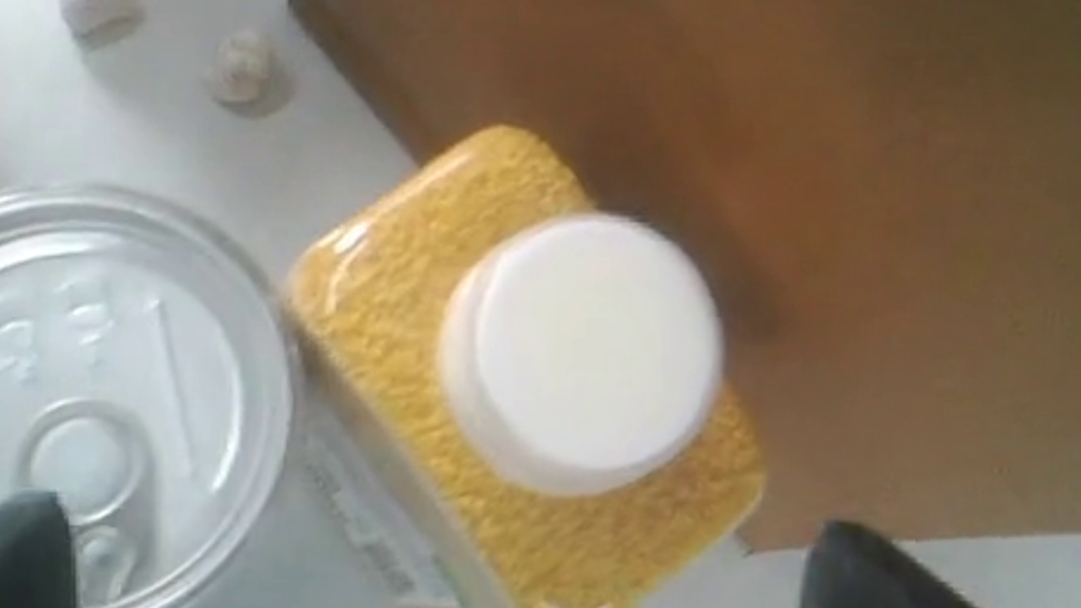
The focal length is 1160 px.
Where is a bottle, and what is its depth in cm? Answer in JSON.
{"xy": [580, 356], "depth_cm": 17.2}
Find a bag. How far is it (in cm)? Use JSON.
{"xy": [769, 48], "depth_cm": 19.3}
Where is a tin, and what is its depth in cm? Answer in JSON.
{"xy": [60, 403], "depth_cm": 19.4}
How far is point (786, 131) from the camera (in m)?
0.201
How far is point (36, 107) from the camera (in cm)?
32.7
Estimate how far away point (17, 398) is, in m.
0.192
